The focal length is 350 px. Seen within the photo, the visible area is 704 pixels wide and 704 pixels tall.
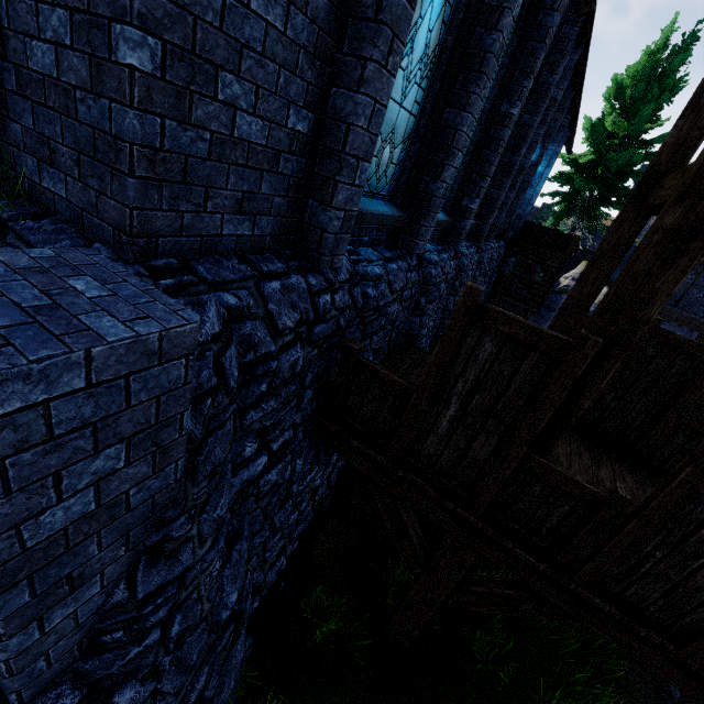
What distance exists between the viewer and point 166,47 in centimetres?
203

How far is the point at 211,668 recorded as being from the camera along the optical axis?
325cm

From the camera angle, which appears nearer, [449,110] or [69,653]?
[69,653]

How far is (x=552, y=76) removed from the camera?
364 inches

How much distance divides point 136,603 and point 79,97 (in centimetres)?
326

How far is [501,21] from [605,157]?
2309cm

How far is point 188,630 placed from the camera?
107 inches

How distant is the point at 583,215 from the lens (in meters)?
20.4

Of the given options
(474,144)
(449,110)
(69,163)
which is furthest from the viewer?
(474,144)

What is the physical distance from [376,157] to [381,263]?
4.71 feet

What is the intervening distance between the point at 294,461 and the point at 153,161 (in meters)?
3.31

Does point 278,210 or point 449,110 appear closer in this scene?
point 278,210

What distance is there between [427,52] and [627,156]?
65.6ft

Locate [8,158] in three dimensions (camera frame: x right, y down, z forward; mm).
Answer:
(-2798, -1571, 2865)

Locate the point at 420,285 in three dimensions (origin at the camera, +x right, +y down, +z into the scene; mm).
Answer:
(1392, -1348, 7129)

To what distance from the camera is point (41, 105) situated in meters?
2.44

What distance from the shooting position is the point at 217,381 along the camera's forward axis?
7.76 ft

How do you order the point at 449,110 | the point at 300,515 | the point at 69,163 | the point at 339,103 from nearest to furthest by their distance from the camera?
the point at 69,163 < the point at 339,103 < the point at 300,515 < the point at 449,110

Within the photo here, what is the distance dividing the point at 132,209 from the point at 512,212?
1579 cm

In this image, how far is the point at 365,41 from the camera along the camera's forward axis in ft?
9.68

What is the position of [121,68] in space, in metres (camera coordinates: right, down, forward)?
(-1.29, -1.59, 1.97)

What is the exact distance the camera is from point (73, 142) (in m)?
2.38

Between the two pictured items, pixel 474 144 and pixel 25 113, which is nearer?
pixel 25 113
